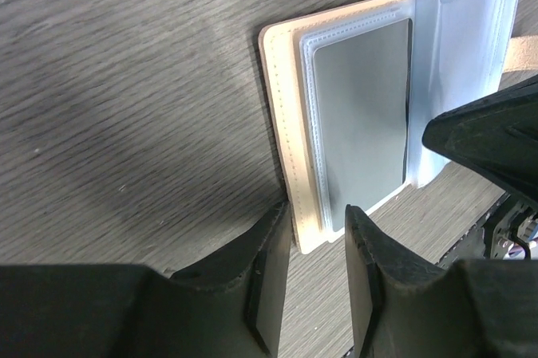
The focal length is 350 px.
If the image were cropped to keep only x >= width / 2, would the grey-silver credit card near <362, 119> be cut out?
A) yes
B) no
B
To lose sight of the grey-silver credit card near <362, 119> as quickly as possible by panning, which way should the camera go, left or right?
A) right
B) left
B
